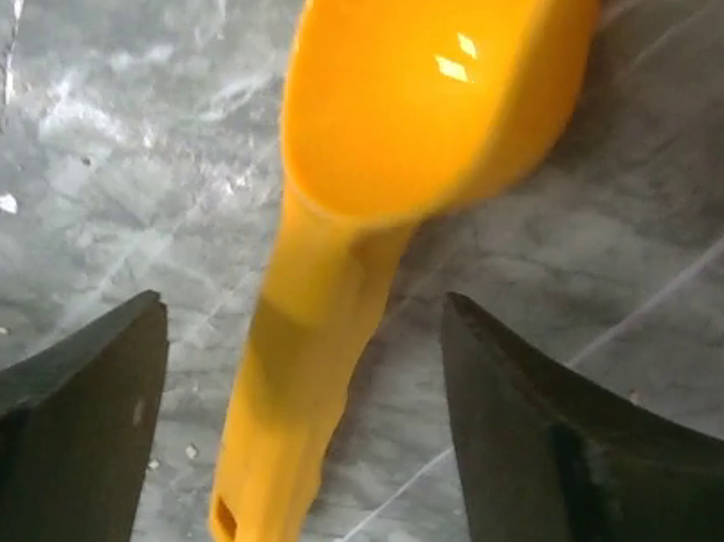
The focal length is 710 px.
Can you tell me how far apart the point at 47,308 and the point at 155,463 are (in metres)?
0.06

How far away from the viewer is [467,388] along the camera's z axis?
0.13 m

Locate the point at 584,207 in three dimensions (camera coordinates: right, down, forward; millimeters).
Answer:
(54, -15, 173)

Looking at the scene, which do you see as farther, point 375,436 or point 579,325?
point 375,436

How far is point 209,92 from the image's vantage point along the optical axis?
0.18 m

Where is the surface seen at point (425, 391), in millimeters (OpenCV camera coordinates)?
(17, 33, 196)

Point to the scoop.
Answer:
(404,101)

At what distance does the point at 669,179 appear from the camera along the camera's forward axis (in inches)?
6.61

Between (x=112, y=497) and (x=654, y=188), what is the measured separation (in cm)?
13.4

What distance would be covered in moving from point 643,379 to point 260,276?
0.10 m

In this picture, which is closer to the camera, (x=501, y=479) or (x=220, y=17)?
(x=501, y=479)

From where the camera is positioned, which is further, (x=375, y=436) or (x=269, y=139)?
(x=375, y=436)

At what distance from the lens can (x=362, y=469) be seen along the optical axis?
20.7cm

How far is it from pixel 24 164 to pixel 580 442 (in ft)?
0.57

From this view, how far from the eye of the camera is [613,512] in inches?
2.49

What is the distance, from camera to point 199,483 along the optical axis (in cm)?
21.9

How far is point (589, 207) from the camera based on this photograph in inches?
6.81

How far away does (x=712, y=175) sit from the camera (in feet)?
0.55
